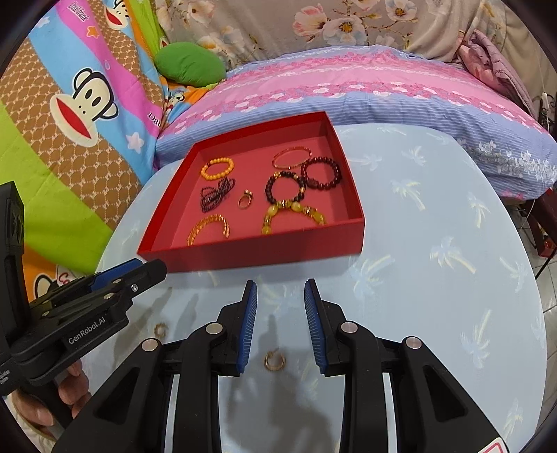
the point at column 365, row 119 distance from viewpoint = 14 inches.
line length the point at column 270, row 157 to the point at column 349, row 264 = 9 inches.
farther one between the point at column 270, row 157 and the point at column 349, row 264 = The point at column 270, row 157.
distance camera to the point at column 188, row 166 = 13 inches.
direct distance the point at column 295, row 245–the point at column 342, row 307 = 3 inches.
distance camera to the point at column 295, row 245 = 7 inches.
measured depth of the point at column 342, row 307 = 7 inches.
the point at column 163, row 121 z-depth = 21 inches.
